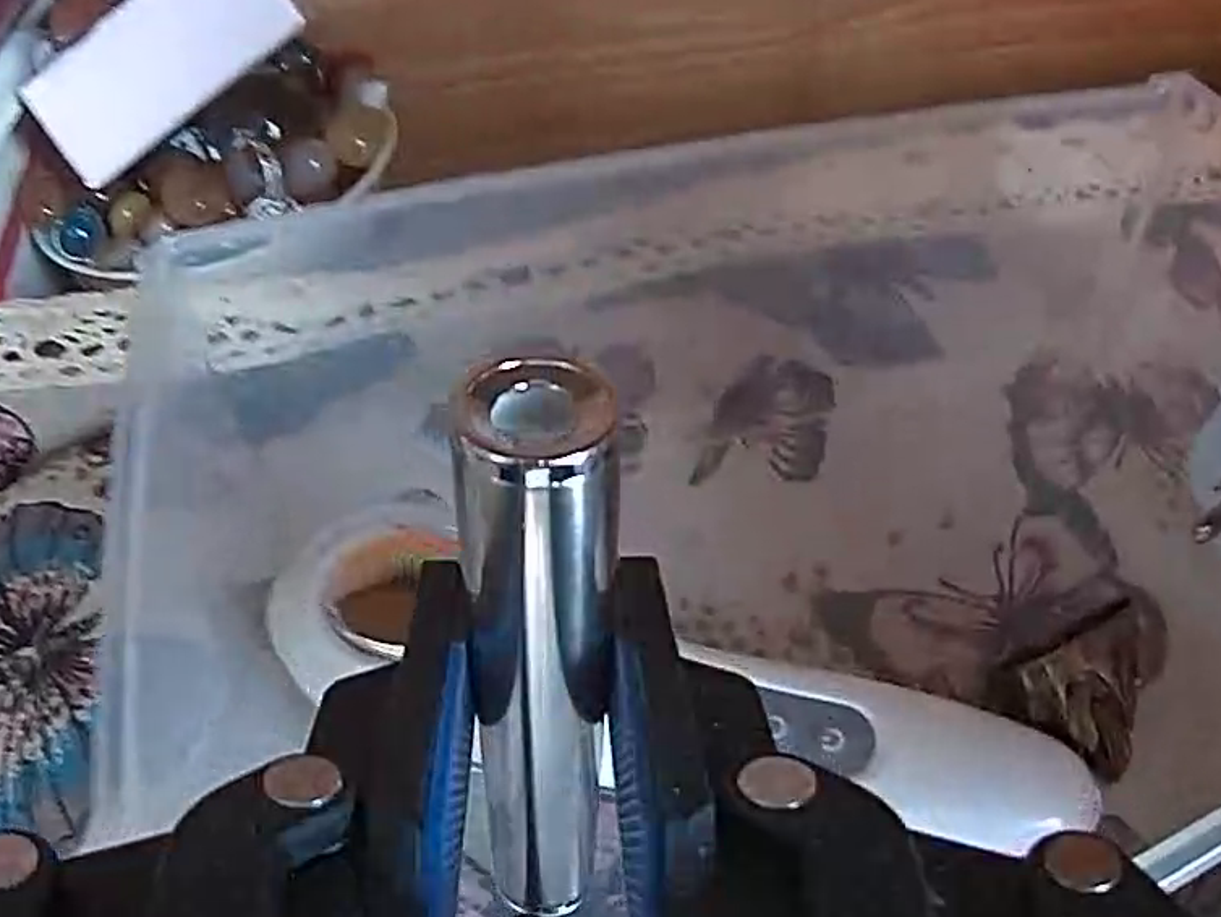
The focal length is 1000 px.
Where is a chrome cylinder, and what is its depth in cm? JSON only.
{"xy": [538, 590], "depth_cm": 9.4}
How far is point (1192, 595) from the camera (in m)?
0.184
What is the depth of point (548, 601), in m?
0.095
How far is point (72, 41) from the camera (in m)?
0.217
